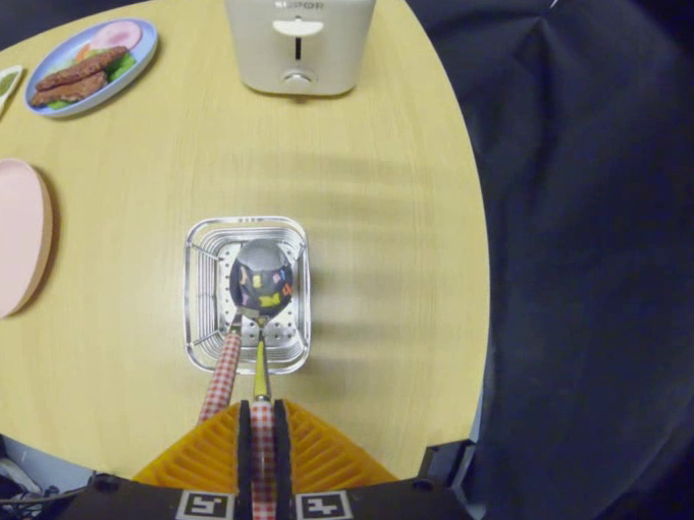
<question>Depth of the wooden table seen at (162, 185) from the viewer?</question>
<answer>around 28.6 cm</answer>
<question>what is distance of the spot at pixel (69, 362) to the camera</question>
<answer>around 23.1 cm</answer>
<question>Which one's nearer, the spot at pixel (289, 49) or the spot at pixel (474, 301)?</question>
<answer>the spot at pixel (289, 49)</answer>
<question>Compute the depth of the spot at pixel (270, 101) in camera coordinates.</question>
<answer>around 32.3 cm</answer>
<question>How much distance separates the camera from the spot at pixel (513, 139)?</question>
<answer>around 74.1 cm</answer>
<question>Give me the depth of the spot at pixel (101, 329).</question>
<answer>around 24.8 cm</answer>
<question>Where along the depth axis is the spot at pixel (28, 183), counting from the camera?</question>
<answer>around 24.1 cm</answer>
